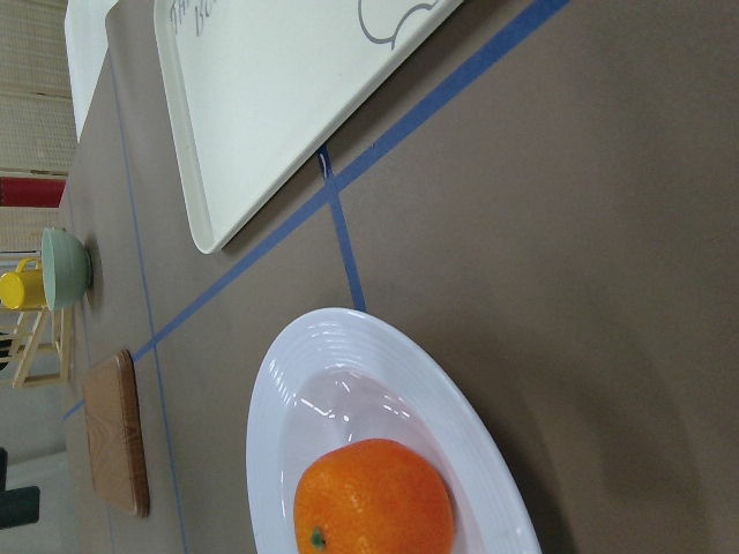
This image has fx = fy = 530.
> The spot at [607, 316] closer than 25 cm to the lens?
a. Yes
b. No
a.
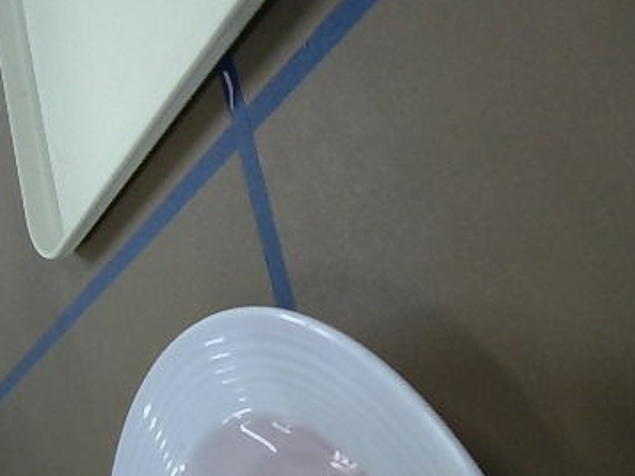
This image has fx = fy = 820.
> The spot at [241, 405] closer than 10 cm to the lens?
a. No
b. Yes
a.
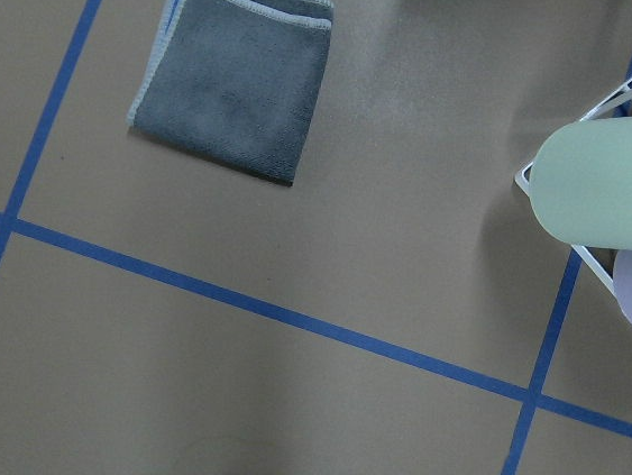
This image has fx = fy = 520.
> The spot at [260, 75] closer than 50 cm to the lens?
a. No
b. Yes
b.
